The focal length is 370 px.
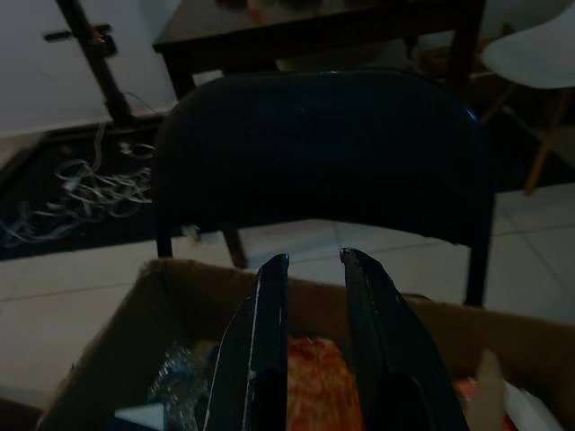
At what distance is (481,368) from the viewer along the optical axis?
36.2 cm

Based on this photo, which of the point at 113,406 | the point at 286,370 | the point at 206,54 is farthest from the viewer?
the point at 206,54

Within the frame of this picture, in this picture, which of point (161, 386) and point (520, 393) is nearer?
point (520, 393)

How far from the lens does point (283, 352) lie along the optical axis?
0.233 ft

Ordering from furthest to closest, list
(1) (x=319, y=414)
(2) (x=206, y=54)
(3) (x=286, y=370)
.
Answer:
(2) (x=206, y=54) > (1) (x=319, y=414) > (3) (x=286, y=370)

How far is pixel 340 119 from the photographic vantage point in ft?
1.386

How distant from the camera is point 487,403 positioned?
0.343 meters

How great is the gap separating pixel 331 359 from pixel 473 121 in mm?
292

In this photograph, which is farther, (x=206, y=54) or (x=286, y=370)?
(x=206, y=54)

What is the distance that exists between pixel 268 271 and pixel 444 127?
1.204ft

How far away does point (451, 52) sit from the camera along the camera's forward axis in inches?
33.44

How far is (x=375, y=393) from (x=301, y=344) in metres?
0.357

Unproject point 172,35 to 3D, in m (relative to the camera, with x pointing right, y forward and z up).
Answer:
(-0.252, 0.816, 0.393)

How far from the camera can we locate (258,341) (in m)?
0.072

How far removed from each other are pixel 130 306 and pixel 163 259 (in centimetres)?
6.3

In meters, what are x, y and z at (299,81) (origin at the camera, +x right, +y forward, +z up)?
(0.014, 0.424, 0.151)

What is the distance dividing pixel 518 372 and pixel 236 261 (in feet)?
2.813

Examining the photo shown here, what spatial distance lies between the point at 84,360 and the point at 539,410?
43.0 cm

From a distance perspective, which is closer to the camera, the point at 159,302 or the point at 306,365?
the point at 306,365

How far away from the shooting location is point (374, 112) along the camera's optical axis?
1.354 feet

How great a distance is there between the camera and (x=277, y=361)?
68 millimetres

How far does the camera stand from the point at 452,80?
2.877 feet

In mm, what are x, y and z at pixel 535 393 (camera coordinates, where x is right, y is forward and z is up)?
(251, 380, -182)
